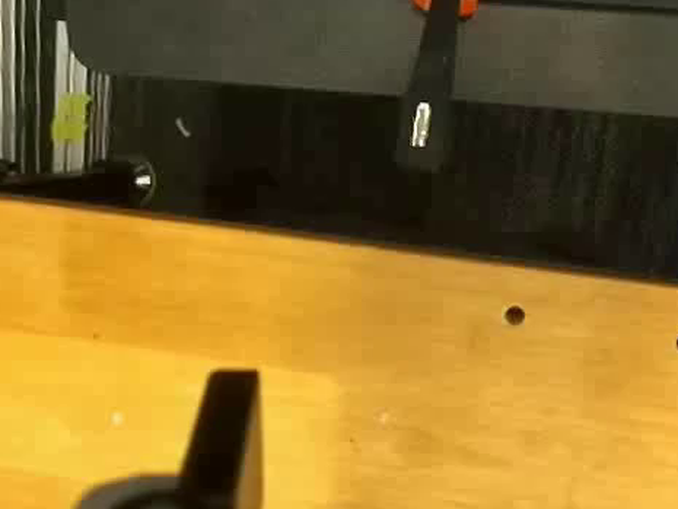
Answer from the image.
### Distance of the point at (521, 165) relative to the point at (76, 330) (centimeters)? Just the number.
86.3

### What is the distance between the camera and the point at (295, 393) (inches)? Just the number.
21.3

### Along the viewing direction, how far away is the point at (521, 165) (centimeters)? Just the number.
133.0

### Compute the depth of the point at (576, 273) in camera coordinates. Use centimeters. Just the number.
50.8

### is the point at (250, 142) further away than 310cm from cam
No

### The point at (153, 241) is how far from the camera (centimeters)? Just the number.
54.7

